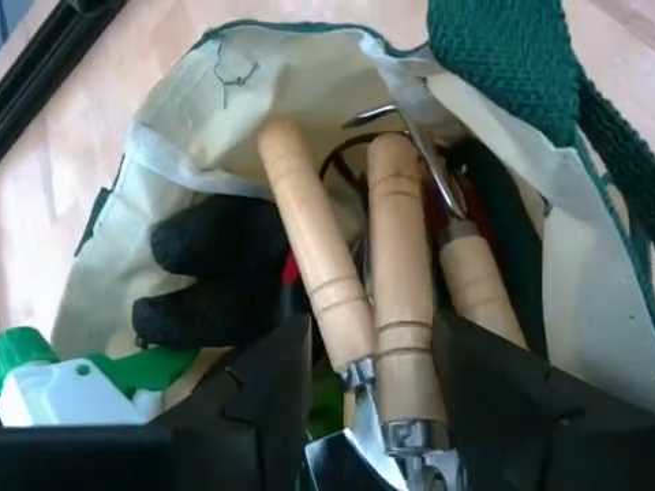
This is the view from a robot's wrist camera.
In the gripper's forward direction, the gap from the tips to the wooden handles at pixel (351,273) measures 20 mm.
The green spray bottle at pixel (66,375) is located 81 mm from the end effector's fingertips.
To line the gripper up with the black glove at pixel (214,273), it needs to move 50 mm to the left.
In the plane normal to the approach direction, the tool must move to align with the wooden handles at pixel (351,273) by 3 mm to the left and 6 mm up.
